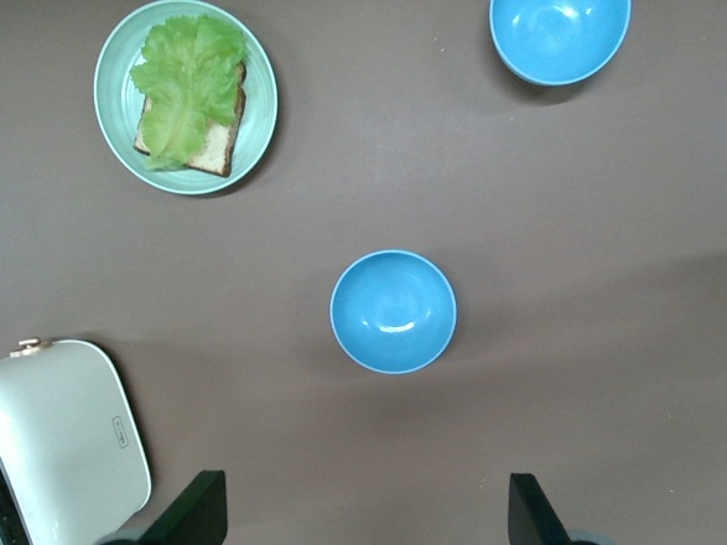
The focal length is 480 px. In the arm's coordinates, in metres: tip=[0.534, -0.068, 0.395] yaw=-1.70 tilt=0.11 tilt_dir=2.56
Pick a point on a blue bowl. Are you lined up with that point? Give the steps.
Blue bowl: pixel (391, 302)
Spot straight below the gripper: (407, 292)
Offset right in the image ≈ -0.019 m
Offset up in the image ≈ -0.012 m
Image right, in the arm's axes = (cos(yaw), sin(yaw)) = (cos(-1.70), sin(-1.70)) = (-0.129, -0.992)
Image up, in the arm's axes = (-sin(yaw), cos(yaw)) = (0.992, -0.129)
Move = offset right · image right + offset up · image up = -0.019 · (-0.129, -0.992) + (-0.012) · (0.992, -0.129) = (-0.009, 0.020) m
Target = tip + move = (0.534, -0.068) + (-0.009, 0.020) = (0.525, -0.048) m
Distance to move = √((-0.009)² + 0.020²) = 0.022 m
Lined up (within 0.02 m)? 0.022 ≥ 0.02, so no
